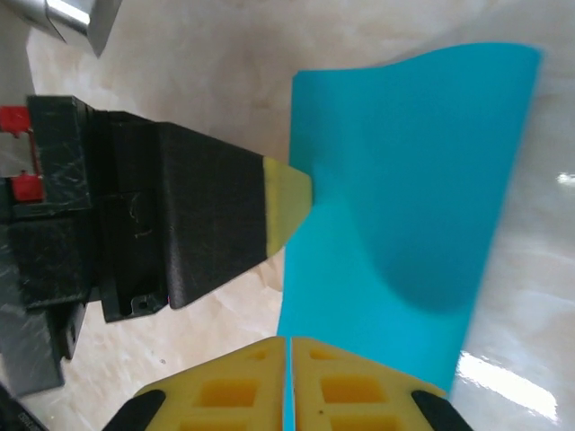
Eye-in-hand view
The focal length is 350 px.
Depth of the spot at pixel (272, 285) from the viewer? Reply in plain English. The depth is 17.2 centimetres.
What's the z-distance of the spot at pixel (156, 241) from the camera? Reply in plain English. 10.2 centimetres, roughly.
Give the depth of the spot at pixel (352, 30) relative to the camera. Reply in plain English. It's 13.0 centimetres away.
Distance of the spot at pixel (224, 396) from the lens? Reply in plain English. Around 7.2 centimetres.
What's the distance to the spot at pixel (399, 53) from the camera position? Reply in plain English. Roughly 12.4 centimetres.
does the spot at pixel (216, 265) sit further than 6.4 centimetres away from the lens yes
